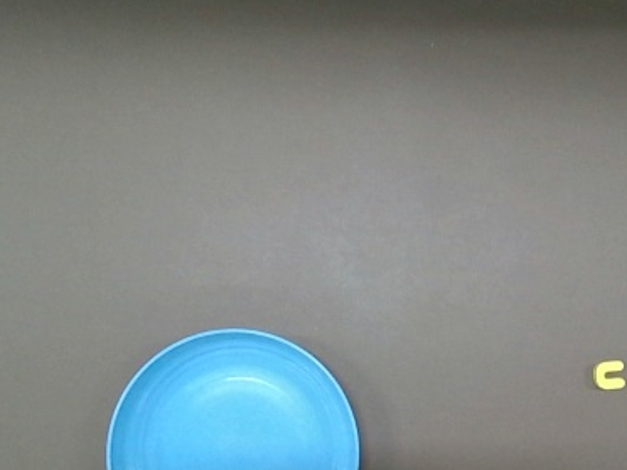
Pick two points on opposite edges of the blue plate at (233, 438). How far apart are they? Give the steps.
Actual span ≈ 19.7 cm
Edges: (108, 453), (358, 453)
Apparent span = 358 − 108 = 250 px
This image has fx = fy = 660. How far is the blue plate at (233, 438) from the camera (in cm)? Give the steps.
Distance from the camera = focal length × actual span ÷ apparent span = 660 × 19.7 ÷ 250 = 52.0 cm
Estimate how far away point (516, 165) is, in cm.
55.4
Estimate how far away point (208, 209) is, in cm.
54.4
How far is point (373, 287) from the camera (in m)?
0.547
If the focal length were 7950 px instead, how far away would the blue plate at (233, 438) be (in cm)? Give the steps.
Distance from the camera = focal length × actual span ÷ apparent span = 7950 × 19.7 ÷ 250 = 626.5 cm
